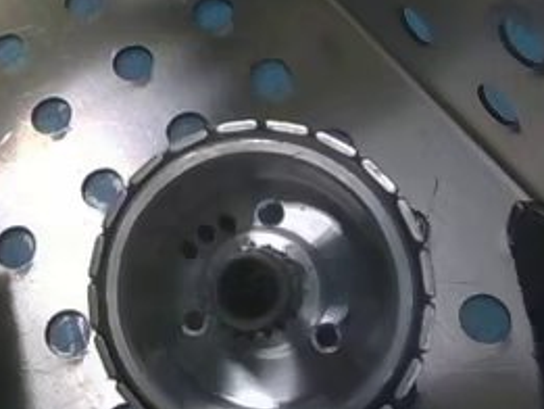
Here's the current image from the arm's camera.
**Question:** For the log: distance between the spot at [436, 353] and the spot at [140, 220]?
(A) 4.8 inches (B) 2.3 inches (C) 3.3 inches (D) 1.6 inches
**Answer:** D

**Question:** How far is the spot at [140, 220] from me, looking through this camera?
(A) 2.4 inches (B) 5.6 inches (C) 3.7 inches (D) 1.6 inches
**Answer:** C

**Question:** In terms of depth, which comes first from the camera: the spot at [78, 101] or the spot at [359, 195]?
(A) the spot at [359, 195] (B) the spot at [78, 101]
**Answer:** A

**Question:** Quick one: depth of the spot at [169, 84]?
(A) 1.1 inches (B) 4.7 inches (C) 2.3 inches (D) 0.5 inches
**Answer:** B

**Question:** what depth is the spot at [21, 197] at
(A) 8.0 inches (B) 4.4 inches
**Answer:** B

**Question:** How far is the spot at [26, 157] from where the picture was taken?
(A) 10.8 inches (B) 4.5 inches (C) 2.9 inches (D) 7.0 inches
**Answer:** B

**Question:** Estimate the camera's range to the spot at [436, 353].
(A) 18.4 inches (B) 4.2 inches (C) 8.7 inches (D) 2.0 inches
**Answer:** B

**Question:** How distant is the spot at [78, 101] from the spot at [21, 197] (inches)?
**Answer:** 0.7 inches.

